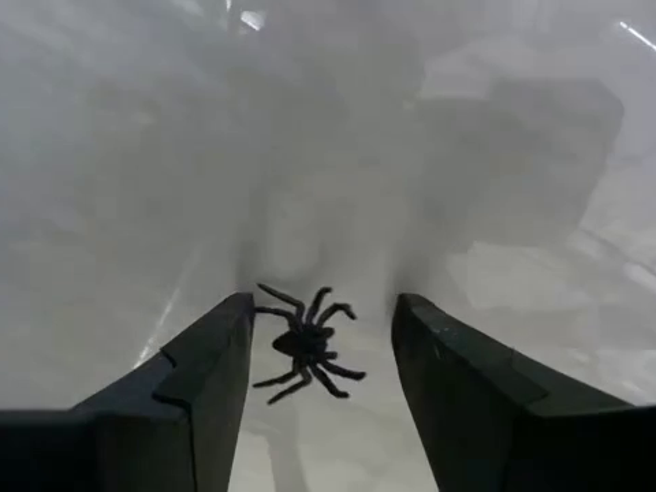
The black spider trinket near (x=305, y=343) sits 11 centimeters from the camera.
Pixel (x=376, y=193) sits 10 centimeters from the camera.
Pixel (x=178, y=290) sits 11 centimeters from the camera.
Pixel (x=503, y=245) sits 10 centimeters from the camera.
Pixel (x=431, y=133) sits 9 centimeters from the camera.
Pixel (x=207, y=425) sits 7 centimeters from the camera.
